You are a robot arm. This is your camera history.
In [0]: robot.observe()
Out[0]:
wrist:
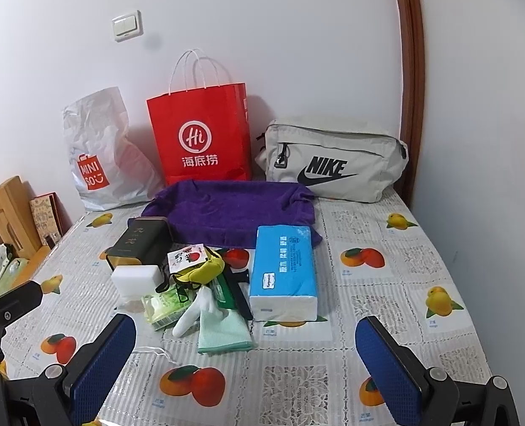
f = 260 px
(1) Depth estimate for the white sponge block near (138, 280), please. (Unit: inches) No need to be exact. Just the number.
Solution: 14
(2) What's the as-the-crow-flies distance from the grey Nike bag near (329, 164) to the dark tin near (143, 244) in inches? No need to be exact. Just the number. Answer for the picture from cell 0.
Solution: 17
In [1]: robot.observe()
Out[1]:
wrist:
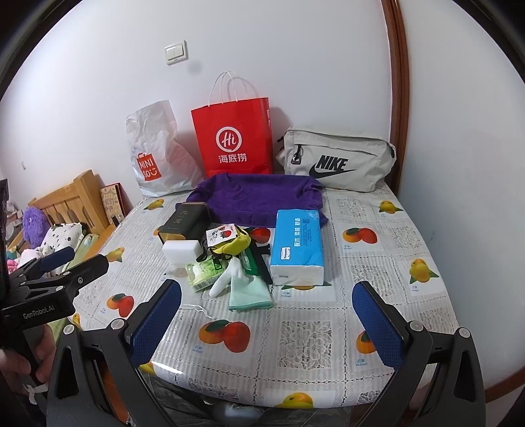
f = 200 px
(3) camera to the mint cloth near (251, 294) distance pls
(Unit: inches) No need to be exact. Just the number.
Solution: 13
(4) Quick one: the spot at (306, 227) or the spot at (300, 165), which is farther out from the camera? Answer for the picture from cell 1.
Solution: spot at (300, 165)
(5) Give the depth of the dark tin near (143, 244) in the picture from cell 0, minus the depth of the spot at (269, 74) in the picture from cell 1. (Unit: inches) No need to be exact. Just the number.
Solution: -6
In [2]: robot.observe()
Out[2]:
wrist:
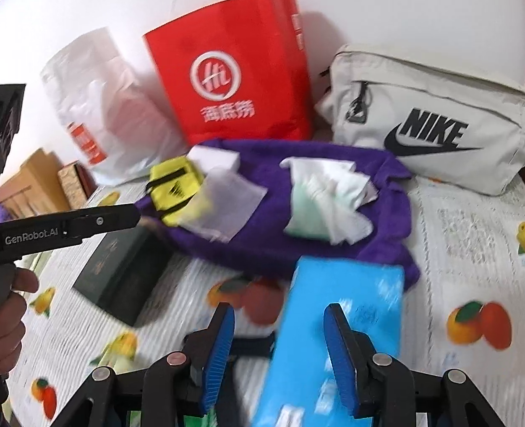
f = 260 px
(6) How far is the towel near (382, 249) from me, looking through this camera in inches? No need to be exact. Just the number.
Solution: 8
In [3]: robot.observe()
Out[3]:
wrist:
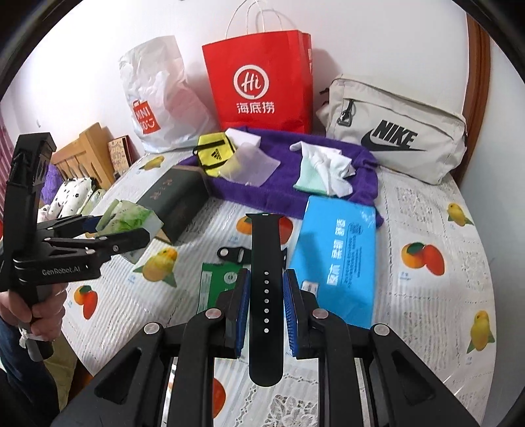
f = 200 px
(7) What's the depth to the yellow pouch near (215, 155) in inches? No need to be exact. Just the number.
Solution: 15
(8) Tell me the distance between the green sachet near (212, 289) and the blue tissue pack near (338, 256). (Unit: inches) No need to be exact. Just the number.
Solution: 6
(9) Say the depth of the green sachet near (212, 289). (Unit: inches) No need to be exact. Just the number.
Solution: 9
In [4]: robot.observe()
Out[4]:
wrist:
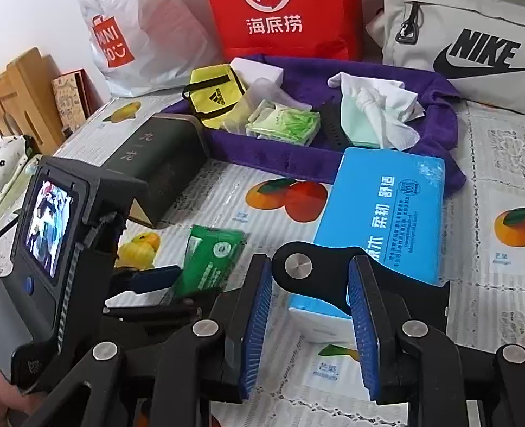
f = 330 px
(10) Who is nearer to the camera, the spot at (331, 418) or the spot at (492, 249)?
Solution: spot at (331, 418)
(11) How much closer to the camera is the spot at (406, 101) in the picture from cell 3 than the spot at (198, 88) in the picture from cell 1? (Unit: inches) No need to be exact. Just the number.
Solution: 12
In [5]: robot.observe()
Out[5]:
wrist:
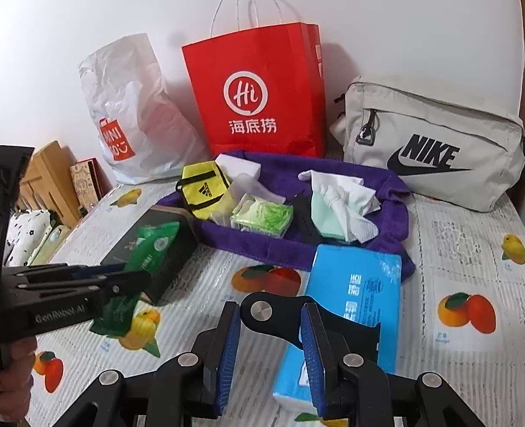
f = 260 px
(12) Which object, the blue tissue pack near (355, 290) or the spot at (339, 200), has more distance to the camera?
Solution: spot at (339, 200)
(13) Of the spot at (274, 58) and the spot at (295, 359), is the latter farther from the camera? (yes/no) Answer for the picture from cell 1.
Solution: no
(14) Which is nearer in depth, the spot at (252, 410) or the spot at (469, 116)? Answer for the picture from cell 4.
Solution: spot at (252, 410)
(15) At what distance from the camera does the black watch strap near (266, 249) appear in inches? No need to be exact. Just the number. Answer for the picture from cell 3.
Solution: 5
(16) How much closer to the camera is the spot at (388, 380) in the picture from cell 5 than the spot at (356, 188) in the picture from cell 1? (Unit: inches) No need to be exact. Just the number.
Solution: 20
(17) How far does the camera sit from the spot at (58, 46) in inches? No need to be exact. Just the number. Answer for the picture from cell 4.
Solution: 31
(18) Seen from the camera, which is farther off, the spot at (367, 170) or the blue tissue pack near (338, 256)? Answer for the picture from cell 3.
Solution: spot at (367, 170)
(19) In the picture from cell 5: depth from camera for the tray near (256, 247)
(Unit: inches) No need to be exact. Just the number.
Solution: 13
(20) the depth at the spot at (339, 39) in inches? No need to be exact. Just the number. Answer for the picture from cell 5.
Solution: 17
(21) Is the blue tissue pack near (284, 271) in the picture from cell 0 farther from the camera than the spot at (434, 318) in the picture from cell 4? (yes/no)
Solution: yes
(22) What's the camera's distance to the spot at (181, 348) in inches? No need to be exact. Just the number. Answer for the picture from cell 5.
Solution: 10
